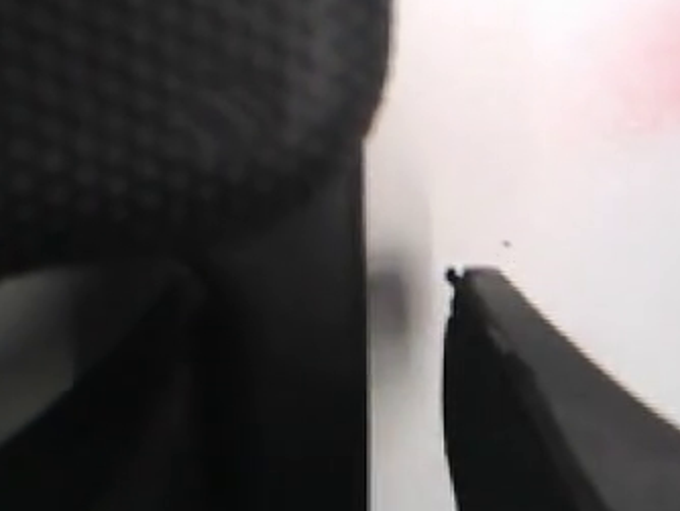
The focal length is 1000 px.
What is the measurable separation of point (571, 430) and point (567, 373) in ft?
0.034

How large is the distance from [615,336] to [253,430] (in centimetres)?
6.2

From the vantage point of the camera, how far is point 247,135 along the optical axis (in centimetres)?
6.5

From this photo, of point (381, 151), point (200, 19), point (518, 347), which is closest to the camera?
point (200, 19)

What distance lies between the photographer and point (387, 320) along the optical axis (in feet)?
0.436

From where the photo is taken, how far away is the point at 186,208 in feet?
0.218

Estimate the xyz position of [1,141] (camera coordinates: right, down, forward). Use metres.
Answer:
(-0.021, -0.007, 0.061)

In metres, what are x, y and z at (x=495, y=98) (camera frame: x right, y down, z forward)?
(0.020, -0.020, 0.125)

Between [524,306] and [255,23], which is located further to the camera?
[524,306]

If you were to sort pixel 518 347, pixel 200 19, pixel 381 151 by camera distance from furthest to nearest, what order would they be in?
pixel 381 151
pixel 518 347
pixel 200 19

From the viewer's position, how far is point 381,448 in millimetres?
140

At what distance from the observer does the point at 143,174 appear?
64mm

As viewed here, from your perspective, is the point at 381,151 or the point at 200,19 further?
the point at 381,151

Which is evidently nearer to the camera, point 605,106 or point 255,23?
point 255,23

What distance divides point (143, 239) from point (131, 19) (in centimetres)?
1.6

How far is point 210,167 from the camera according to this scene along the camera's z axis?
6.5cm

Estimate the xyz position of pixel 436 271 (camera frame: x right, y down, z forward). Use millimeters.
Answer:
(13, 2, 132)

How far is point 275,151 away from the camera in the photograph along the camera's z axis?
0.217 feet

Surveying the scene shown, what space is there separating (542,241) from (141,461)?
0.071 metres

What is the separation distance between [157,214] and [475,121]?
0.221 feet

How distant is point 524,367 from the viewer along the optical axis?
95 millimetres

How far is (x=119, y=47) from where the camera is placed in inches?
2.37
